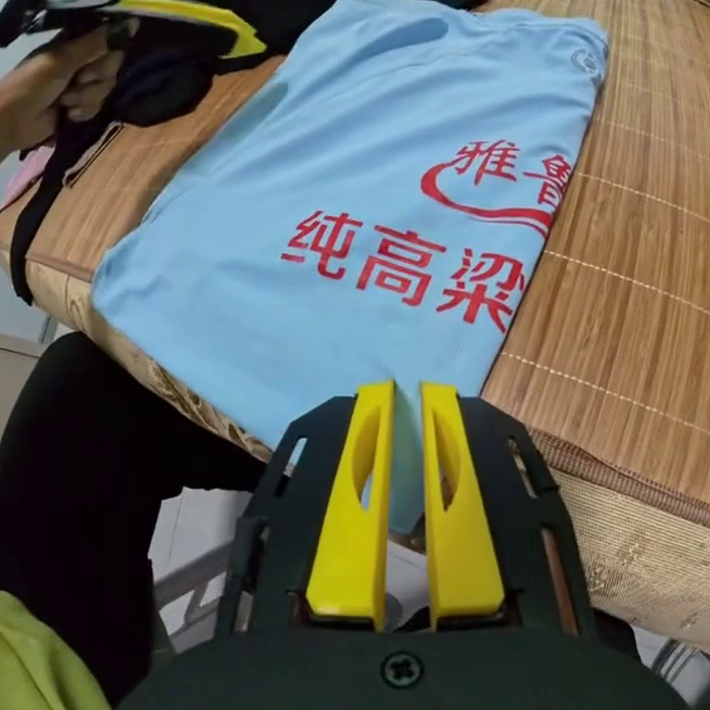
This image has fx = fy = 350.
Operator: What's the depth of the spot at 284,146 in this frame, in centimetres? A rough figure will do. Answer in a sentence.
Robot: The spot at 284,146 sits 29 centimetres from the camera.
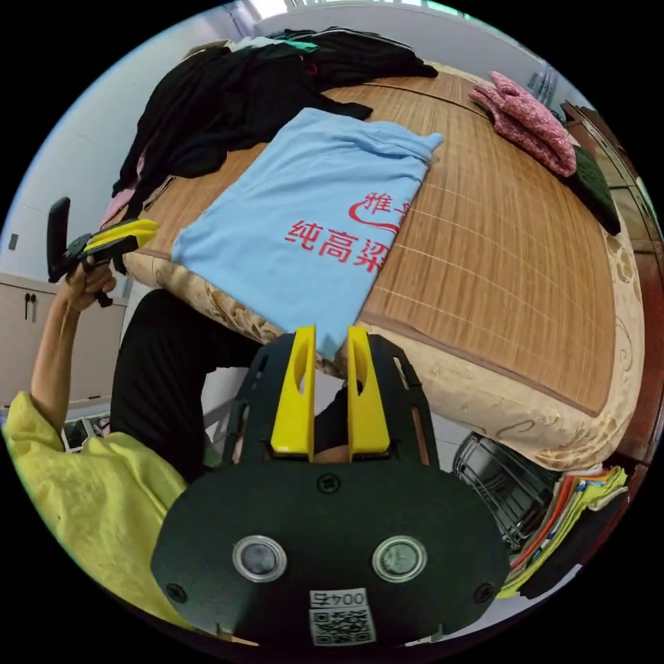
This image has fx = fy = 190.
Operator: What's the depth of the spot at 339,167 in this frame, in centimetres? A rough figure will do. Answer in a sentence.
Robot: The spot at 339,167 sits 28 centimetres from the camera.
